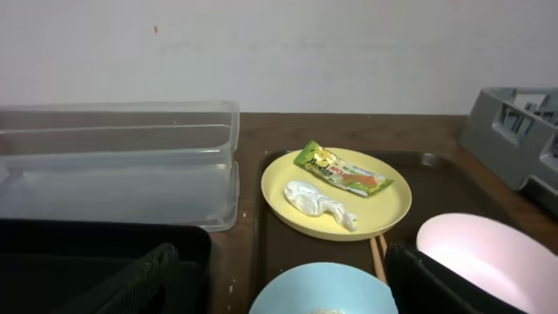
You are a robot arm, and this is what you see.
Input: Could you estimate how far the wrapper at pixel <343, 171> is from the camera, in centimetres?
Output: Roughly 40.2 centimetres
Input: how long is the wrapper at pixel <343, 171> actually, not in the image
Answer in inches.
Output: Roughly 4.8 inches
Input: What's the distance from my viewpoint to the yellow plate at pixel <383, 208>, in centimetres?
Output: Roughly 35.1 centimetres
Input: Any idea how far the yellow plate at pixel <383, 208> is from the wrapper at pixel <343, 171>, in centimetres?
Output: Roughly 7.7 centimetres
